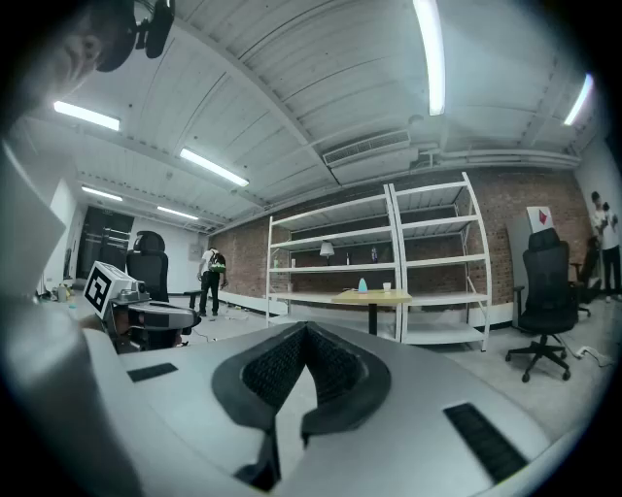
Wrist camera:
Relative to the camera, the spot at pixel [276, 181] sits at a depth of two hundred ninety-three centimetres.
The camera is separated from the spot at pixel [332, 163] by two hundred fourteen centimetres.
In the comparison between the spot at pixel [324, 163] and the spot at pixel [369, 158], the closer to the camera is the spot at pixel [369, 158].
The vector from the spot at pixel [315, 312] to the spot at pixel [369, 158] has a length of two hundred sixty-nine centimetres.
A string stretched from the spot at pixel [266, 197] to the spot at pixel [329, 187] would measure one hundred seventy-two centimetres.
